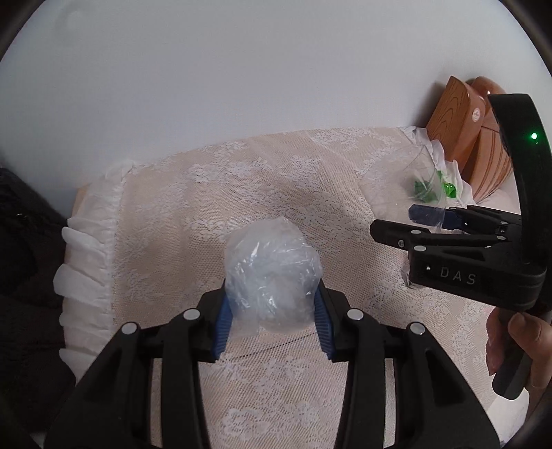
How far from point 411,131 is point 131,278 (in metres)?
0.581

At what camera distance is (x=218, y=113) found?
268 millimetres

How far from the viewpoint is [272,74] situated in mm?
241

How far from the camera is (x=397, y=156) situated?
32.9cm

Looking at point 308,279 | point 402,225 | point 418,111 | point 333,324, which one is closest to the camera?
point 333,324

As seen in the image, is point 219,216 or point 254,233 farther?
point 219,216

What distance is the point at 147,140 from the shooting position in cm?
25.8

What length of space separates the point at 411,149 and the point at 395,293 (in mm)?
313

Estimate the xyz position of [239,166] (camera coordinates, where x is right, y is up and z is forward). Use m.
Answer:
(-0.044, 0.079, 0.283)

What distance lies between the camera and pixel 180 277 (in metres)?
0.199

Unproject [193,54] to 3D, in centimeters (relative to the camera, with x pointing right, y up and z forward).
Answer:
(-9.4, 20.6, 18.1)

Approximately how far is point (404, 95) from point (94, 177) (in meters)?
0.601

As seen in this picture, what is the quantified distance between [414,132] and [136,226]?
566 mm

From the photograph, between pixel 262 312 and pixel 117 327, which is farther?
pixel 117 327

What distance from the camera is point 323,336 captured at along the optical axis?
77mm

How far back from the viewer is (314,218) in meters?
0.247

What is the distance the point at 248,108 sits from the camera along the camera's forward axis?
278mm
